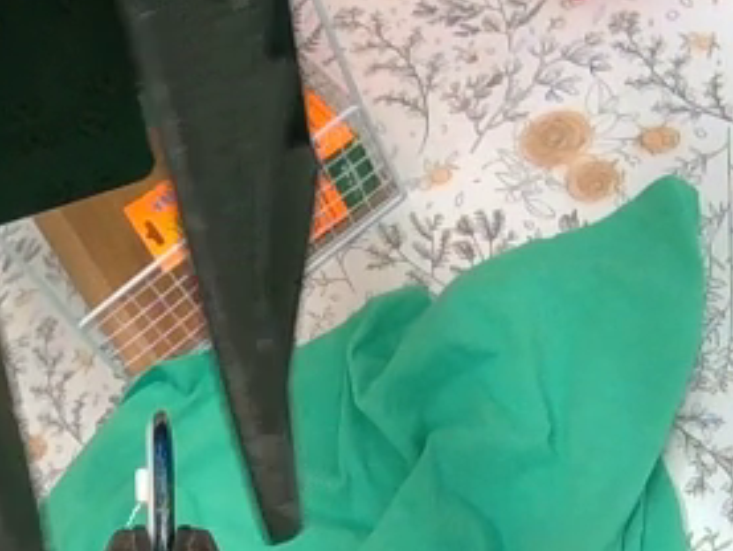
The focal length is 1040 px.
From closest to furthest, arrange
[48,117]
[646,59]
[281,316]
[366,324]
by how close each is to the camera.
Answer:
[281,316] < [48,117] < [366,324] < [646,59]

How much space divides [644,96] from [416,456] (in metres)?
0.248

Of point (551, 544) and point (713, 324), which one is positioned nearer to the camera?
point (551, 544)

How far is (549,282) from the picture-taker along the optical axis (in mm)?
548

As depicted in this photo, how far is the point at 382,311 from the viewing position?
0.577 m

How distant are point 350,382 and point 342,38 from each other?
0.968 ft

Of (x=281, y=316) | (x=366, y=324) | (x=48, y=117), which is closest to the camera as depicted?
(x=281, y=316)

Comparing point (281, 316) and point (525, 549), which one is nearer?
point (281, 316)

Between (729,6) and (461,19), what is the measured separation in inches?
6.16

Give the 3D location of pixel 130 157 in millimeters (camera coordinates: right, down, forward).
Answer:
(-44, -22, 192)

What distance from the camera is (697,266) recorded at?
0.534 m

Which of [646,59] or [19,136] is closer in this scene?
[19,136]

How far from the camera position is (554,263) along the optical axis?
1.828ft

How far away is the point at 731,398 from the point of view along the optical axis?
0.505 meters

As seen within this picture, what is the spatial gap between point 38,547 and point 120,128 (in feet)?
0.252

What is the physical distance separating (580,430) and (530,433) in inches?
0.89

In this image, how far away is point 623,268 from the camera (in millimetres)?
545

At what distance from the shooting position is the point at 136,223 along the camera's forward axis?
2.035 ft

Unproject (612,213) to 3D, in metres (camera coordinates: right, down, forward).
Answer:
(0.126, -0.031, 0.586)

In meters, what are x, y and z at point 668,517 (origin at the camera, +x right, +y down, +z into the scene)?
(0.131, 0.107, 0.474)

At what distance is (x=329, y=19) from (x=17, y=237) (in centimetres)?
27.2

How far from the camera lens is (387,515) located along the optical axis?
50.1 cm

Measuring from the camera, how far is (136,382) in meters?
0.596
